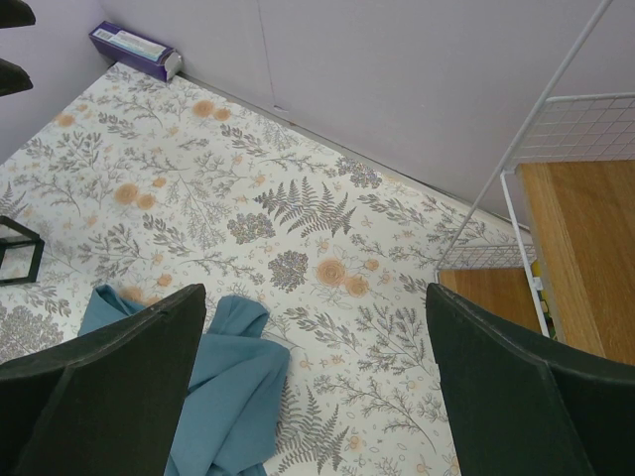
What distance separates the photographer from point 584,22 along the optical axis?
0.309 metres

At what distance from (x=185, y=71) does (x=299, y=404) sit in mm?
605

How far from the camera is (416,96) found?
0.480 m

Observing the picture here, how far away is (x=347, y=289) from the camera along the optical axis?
1.737ft

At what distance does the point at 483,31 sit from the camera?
0.365 m

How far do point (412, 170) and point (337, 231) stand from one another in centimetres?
14.8

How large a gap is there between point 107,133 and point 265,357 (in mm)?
492

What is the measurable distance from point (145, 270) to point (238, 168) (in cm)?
21.1

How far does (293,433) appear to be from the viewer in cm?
46.1

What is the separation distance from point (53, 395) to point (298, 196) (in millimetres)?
540

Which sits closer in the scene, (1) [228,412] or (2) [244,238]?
(1) [228,412]

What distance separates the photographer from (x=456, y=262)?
0.531 metres

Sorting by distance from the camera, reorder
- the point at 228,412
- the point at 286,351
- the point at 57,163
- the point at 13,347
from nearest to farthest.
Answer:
1. the point at 228,412
2. the point at 286,351
3. the point at 13,347
4. the point at 57,163

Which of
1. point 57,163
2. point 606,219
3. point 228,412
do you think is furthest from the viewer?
point 57,163

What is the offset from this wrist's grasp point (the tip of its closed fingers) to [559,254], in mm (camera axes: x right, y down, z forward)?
(186, -10, 146)

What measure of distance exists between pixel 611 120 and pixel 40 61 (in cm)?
81.2

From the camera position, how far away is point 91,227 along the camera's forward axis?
0.597m

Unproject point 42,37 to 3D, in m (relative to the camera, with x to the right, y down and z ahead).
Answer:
(-0.451, -0.336, 0.631)

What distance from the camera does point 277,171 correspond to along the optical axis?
61.9 cm

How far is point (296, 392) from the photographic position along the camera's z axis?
48.0 cm

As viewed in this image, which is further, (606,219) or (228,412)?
(228,412)

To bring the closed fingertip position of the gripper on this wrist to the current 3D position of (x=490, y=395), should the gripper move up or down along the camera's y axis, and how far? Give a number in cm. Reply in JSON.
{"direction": "down", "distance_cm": 1.8}

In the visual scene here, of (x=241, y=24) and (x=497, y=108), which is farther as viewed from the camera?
(x=241, y=24)

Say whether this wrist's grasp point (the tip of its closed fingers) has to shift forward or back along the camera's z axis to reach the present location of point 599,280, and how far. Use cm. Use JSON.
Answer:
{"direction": "forward", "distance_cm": 13.5}

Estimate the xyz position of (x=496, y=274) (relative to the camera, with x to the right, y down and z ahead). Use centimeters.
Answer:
(23.0, 4.1, 49.9)

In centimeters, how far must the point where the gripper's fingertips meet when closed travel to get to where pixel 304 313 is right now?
37.9

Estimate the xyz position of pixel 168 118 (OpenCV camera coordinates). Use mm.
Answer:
(-260, -215, 673)
